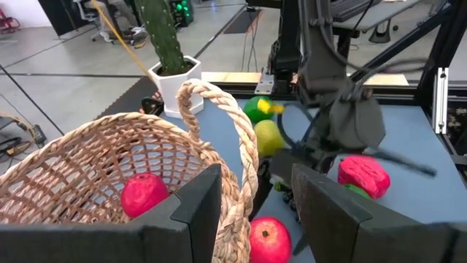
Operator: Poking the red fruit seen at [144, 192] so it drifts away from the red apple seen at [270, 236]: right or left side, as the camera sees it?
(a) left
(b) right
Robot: b
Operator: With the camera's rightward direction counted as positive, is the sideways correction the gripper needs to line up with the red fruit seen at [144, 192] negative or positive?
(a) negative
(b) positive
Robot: a
